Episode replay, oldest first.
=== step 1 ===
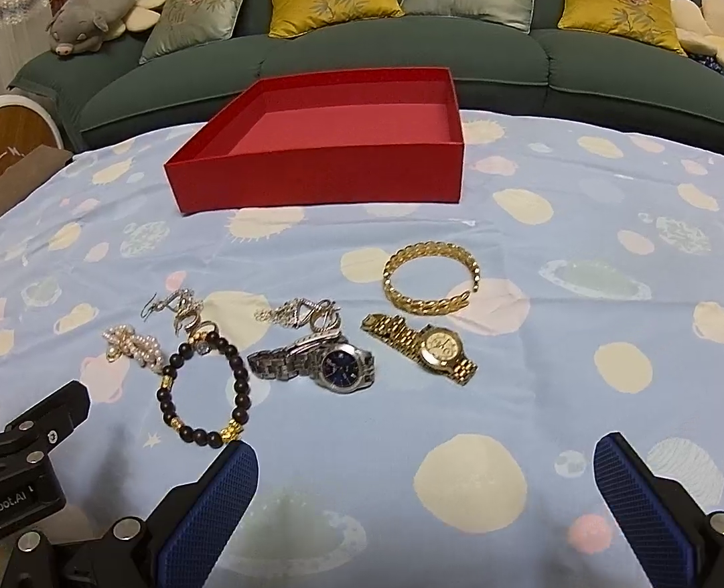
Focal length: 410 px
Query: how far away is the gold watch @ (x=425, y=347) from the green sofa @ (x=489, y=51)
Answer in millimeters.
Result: 904 millimetres
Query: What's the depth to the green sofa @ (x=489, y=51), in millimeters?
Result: 821 millimetres
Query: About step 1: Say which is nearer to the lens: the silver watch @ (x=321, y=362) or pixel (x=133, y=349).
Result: The silver watch @ (x=321, y=362)
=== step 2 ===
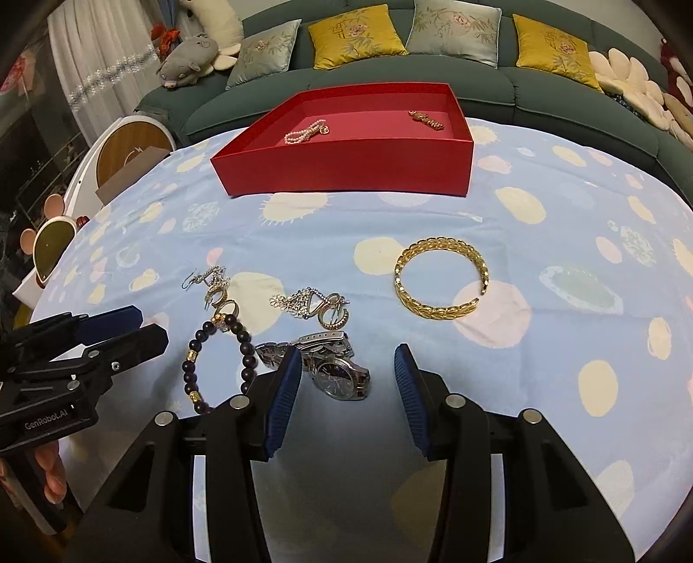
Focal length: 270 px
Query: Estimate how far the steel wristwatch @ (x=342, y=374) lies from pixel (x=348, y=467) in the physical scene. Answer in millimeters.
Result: 45 millimetres
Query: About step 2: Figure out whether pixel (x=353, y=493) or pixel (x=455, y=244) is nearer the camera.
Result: Pixel (x=353, y=493)
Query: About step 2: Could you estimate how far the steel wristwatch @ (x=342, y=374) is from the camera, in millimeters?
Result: 118 millimetres
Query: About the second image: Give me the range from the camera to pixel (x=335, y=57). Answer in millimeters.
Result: 869 millimetres
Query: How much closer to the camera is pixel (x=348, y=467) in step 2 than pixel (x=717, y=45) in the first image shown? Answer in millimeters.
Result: 664 millimetres
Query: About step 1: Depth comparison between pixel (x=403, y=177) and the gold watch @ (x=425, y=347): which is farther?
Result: Pixel (x=403, y=177)
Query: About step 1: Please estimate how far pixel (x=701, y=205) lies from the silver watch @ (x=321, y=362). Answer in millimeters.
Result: 365 millimetres
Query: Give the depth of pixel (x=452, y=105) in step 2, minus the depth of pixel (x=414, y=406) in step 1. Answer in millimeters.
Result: 76 millimetres
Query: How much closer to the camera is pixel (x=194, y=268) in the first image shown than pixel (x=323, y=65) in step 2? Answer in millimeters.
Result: 617 millimetres
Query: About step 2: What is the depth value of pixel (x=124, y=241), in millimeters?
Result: 275 millimetres
